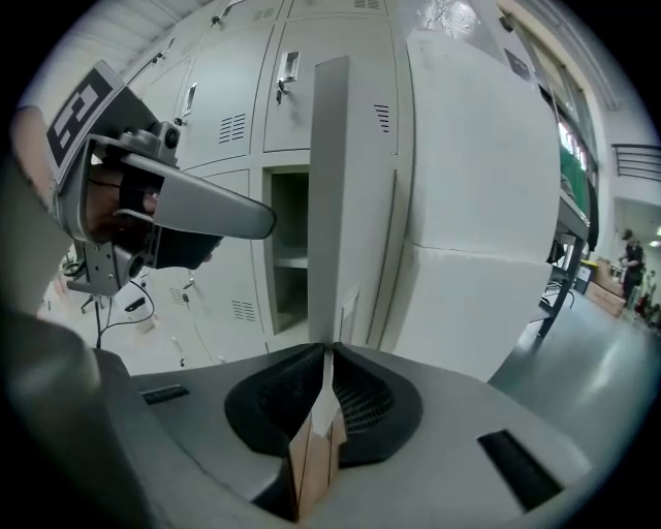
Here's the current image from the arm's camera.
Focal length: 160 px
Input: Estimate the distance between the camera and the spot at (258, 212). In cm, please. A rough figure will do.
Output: The spot at (258, 212) has a depth from the camera of 10 cm.
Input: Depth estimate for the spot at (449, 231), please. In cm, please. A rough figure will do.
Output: Along the camera's viewing axis, the spot at (449, 231) is 24 cm out.
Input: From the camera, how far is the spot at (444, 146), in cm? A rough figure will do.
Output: From the look of it, the spot at (444, 146) is 19 cm from the camera.
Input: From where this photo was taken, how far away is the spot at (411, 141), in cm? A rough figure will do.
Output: The depth of the spot at (411, 141) is 23 cm.
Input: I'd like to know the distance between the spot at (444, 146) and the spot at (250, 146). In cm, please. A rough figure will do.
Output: Taking depth into account, the spot at (444, 146) and the spot at (250, 146) are 36 cm apart.
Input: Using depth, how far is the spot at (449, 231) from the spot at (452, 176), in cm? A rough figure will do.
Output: From the spot at (449, 231) to the spot at (452, 176) it is 10 cm.
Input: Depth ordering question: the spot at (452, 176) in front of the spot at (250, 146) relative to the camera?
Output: Yes
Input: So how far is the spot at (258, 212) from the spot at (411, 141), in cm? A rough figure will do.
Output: The straight-line distance between the spot at (258, 212) and the spot at (411, 141) is 31 cm.
